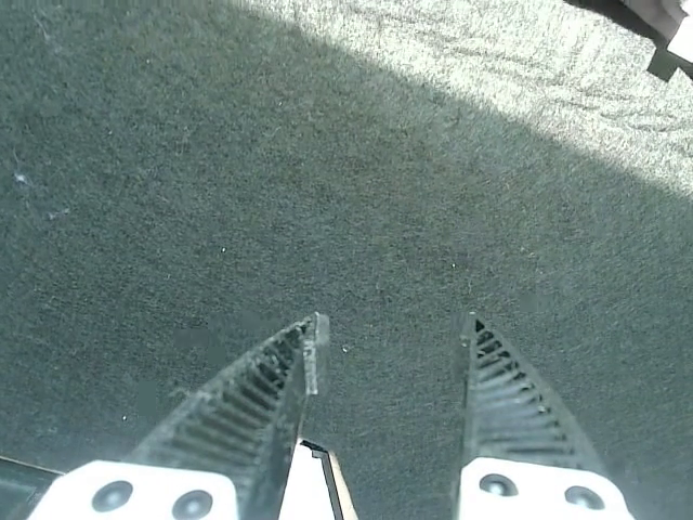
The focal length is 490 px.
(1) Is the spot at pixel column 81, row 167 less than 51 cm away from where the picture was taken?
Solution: Yep
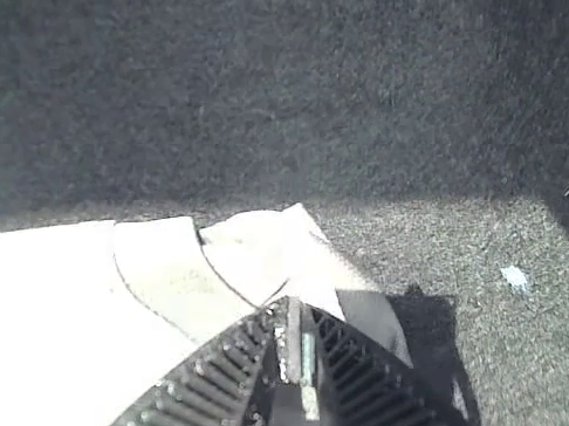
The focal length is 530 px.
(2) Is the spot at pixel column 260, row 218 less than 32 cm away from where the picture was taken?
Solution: Yep
